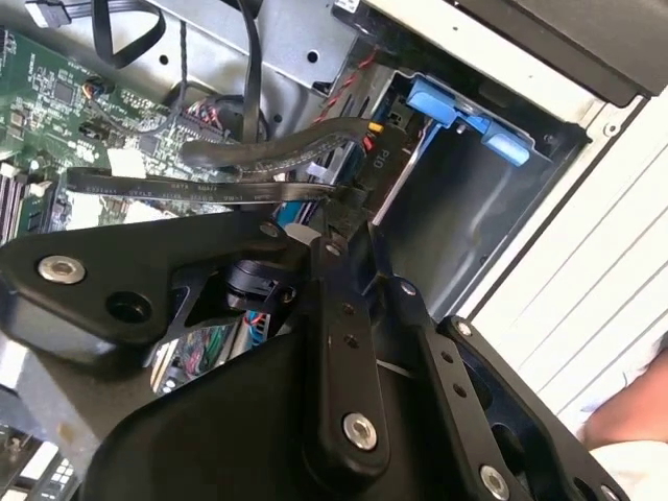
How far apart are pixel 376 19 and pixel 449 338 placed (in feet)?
0.35

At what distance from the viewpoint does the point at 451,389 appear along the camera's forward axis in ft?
0.26

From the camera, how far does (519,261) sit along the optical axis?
158 millimetres

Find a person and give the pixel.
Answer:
[626,428]

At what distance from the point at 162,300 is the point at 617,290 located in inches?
16.04

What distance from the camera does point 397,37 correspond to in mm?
144

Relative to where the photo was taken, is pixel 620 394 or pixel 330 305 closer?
pixel 330 305

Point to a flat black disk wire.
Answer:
[189,188]

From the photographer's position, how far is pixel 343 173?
159 mm

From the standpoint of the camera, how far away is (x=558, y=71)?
0.12 m

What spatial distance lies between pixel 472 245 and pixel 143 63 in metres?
0.24

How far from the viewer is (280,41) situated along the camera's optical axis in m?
0.18

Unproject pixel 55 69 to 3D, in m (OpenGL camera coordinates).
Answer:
(-0.177, 0.115, -0.260)

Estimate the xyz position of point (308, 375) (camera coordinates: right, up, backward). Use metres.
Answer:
(-0.005, -0.023, -0.076)

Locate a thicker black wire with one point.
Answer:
(304, 141)

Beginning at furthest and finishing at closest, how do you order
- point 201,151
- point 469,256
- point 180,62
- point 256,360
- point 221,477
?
point 180,62, point 469,256, point 201,151, point 256,360, point 221,477

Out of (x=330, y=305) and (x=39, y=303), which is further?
(x=330, y=305)

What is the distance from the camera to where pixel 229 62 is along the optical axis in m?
0.27

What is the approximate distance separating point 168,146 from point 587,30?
0.25 m

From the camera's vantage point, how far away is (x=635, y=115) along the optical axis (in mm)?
131
